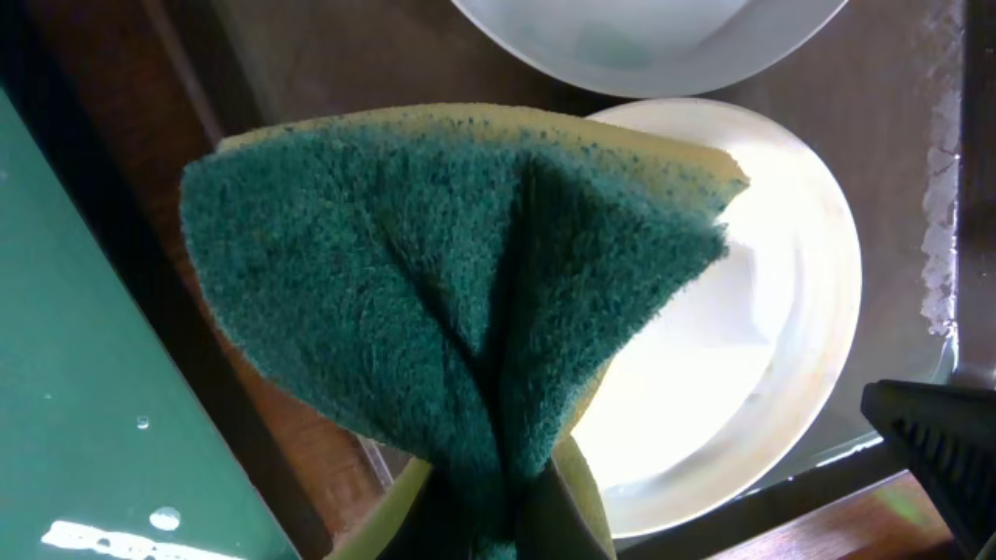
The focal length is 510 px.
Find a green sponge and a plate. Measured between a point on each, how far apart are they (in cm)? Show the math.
Green sponge: pixel (441, 248), depth ≈ 6.6 cm
Plate: pixel (718, 386), depth ≈ 23.7 cm
Difference across the image ≈ 12.3 cm
Depth difference = 23.7 - 6.6 = 17.1 cm
Distance = √(difference across the image² + depth difference²) = √(12.3² + 17.1²) = 21.1 cm
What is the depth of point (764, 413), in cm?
24.2
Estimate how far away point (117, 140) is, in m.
0.163
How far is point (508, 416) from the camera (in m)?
0.071
